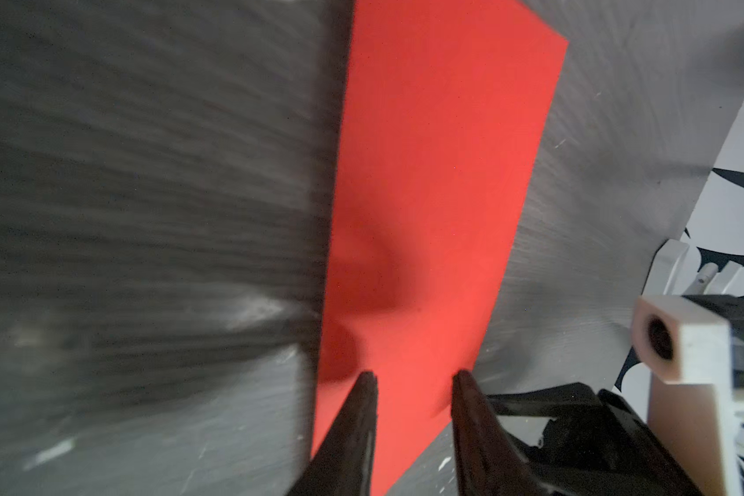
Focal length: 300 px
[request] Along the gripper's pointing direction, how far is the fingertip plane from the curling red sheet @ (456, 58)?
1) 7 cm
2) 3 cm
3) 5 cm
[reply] 3
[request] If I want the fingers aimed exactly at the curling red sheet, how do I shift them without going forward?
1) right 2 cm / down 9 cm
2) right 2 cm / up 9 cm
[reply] 2
